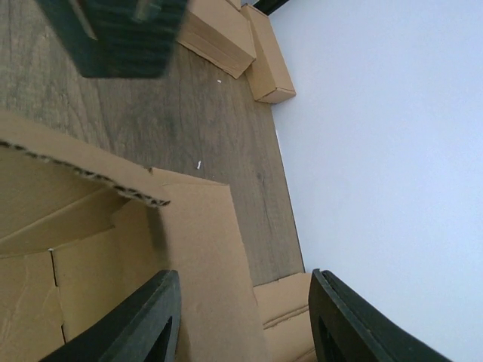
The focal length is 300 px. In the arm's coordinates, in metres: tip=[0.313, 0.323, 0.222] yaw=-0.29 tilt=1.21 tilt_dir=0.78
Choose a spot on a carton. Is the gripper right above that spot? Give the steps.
Carton: at (215, 32)
Where the gripper would land: (17, 318)
Offset right in the image ≈ 0.107 m
Offset up in the image ≈ 0.403 m
Image right, in the arm's axes = (cos(yaw), sin(yaw)) = (cos(-0.29), sin(-0.29)) = (0.958, -0.286)
Image up, in the arm's axes = (-sin(yaw), cos(yaw)) = (0.286, 0.958)
Move = offset right × image right + offset up × image up = 0.107 × (0.958, -0.286) + 0.403 × (0.286, 0.958) = (0.218, 0.355) m
New position = tip + move = (0.313, 0.323) + (0.218, 0.355) = (0.531, 0.678) m
Length of the move = √(0.218² + 0.355²) = 0.417 m
Lined up (within 0.02 m)? 0.417 ≥ 0.02, so no
